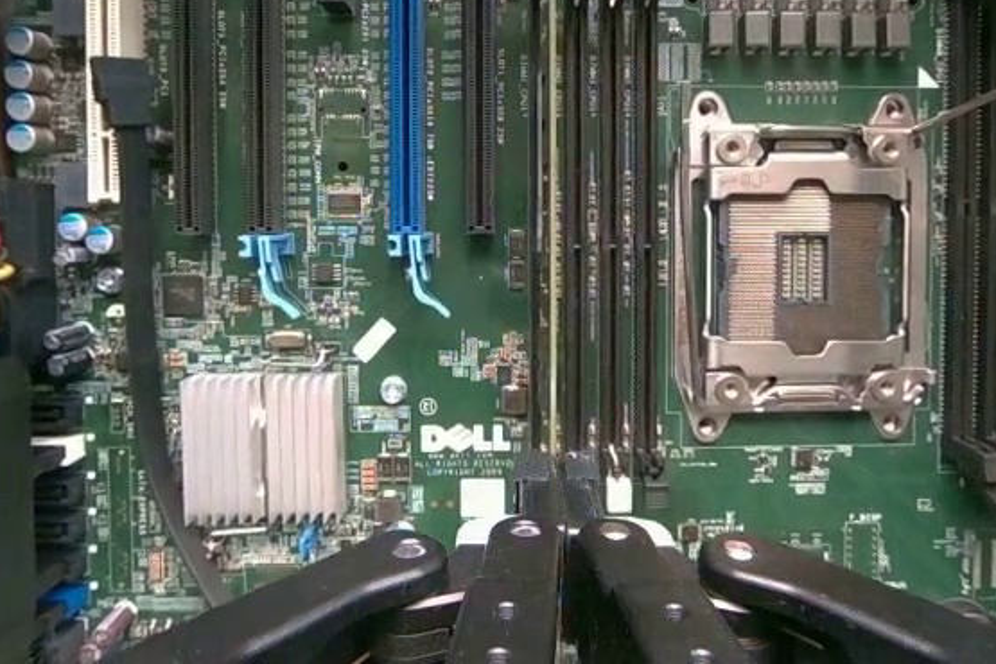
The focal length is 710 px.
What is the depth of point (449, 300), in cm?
20.8
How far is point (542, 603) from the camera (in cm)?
8.7
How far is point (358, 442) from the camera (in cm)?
20.8
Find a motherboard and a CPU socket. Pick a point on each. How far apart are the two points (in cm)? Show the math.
Motherboard: at (542, 153), depth ~ 20.5 cm
CPU socket: at (797, 219), depth ~ 20.6 cm
Gap across the image ~ 7.7 cm
Depth gap = 20.6 - 20.5 = 0.1 cm
Total distance = sqrt(gap across the image**2 + depth gap**2) = sqrt(7.7**2 + 0.1**2) = 7.7 cm
